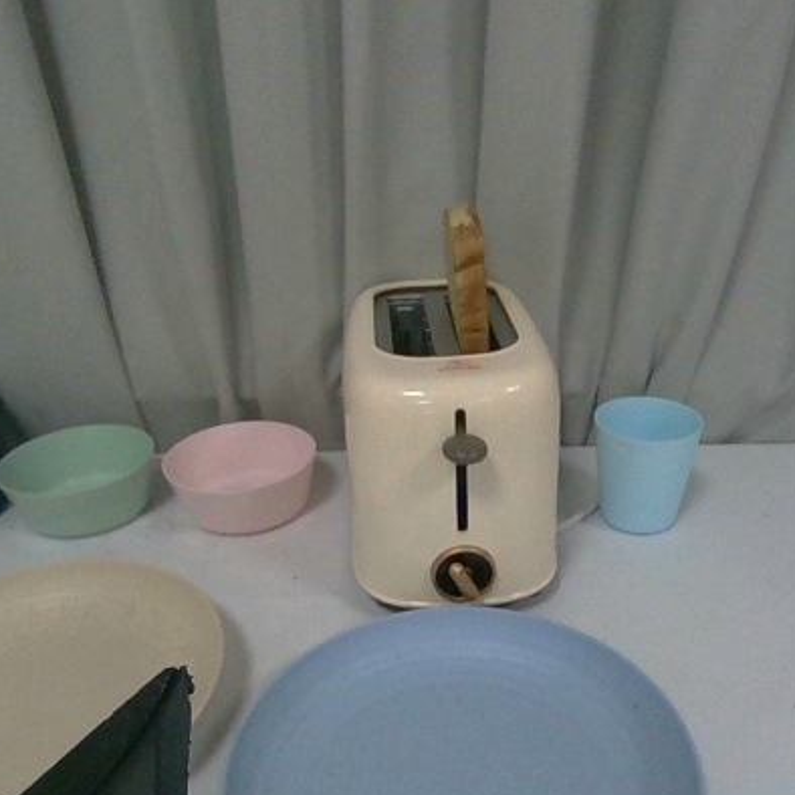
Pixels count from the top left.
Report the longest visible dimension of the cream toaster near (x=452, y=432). 19.1 centimetres
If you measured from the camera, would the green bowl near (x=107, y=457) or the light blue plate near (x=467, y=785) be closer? the light blue plate
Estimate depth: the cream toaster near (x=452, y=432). 44.8 centimetres
